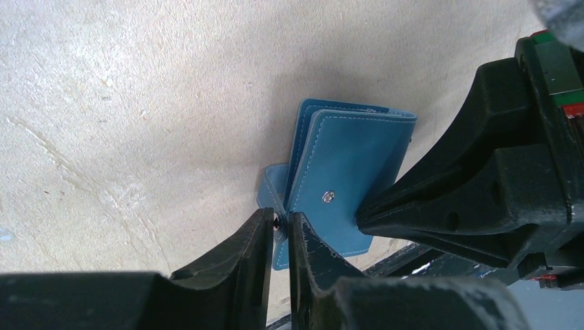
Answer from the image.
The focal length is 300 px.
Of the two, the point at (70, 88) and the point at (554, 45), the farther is the point at (70, 88).
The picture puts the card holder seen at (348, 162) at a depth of 6.4 inches.
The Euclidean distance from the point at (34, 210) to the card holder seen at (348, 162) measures 6.4 inches.
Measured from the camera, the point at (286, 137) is 6.9 inches away.
